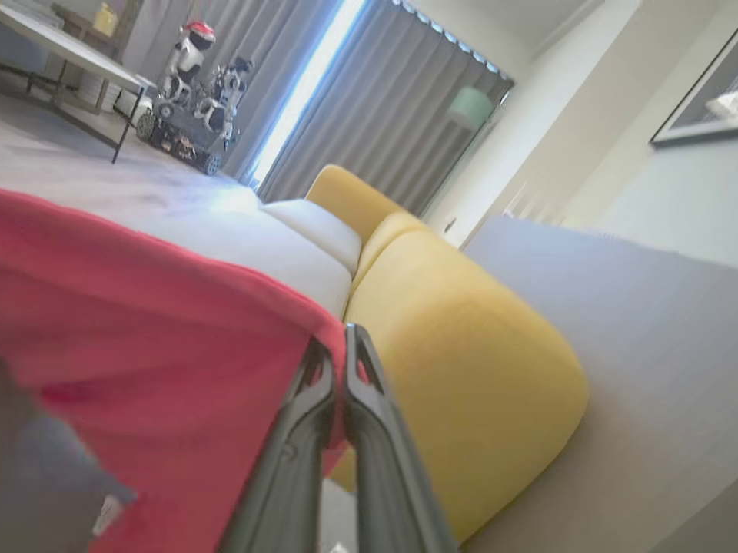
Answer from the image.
The camera sees the surface at [403, 62] at a depth of 3.49m.
From the lens, the surface at [417, 176] is about 3.66m away.
From the look of it, the surface at [178, 49] is 3.17m from the camera.
